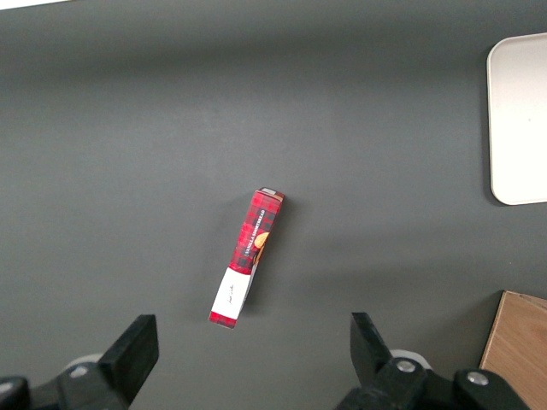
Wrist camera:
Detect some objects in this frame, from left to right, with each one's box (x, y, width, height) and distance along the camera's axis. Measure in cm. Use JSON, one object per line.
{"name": "red plaid box", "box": [209, 188, 76, 140], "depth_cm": 47.8}
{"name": "white plastic tray", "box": [487, 33, 60, 172], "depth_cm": 52.2}

